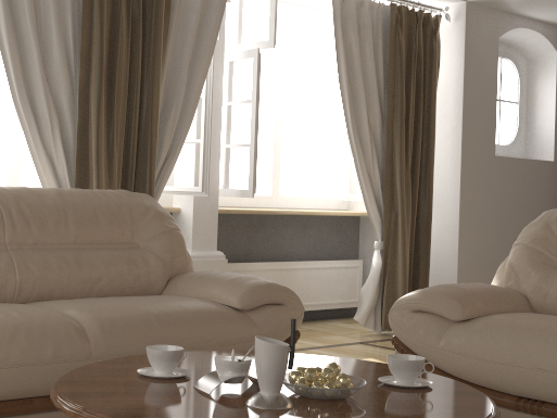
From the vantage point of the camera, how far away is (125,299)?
368 centimetres

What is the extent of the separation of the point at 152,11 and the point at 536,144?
386 cm

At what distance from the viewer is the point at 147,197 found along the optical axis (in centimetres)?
437

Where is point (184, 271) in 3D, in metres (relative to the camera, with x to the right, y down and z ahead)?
(-0.42, 0.28, 4.24)

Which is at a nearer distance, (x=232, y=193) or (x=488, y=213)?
(x=232, y=193)

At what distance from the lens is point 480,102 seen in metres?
6.90

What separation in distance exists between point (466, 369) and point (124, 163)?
2.15 metres

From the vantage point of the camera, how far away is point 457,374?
146 inches

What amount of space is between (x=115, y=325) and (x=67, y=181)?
1.56 m

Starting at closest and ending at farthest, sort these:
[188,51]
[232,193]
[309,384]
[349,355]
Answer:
1. [309,384]
2. [188,51]
3. [349,355]
4. [232,193]

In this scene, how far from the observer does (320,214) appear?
266 inches

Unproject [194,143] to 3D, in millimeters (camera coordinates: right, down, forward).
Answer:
(-506, -394, 5789)

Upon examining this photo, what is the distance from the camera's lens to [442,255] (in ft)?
22.5

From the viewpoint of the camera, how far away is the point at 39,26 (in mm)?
4653

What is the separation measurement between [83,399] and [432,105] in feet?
15.5

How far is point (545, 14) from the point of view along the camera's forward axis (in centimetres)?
714

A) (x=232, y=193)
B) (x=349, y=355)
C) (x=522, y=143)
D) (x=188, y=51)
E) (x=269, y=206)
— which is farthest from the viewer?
(x=522, y=143)

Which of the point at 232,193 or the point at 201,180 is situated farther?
the point at 232,193

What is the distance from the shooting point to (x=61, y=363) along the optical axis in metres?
3.16

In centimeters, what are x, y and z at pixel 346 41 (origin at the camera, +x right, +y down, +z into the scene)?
(44, -108, 621)

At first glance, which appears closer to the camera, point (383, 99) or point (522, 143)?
point (383, 99)

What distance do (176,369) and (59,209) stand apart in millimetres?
1400

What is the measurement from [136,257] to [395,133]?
9.21 ft
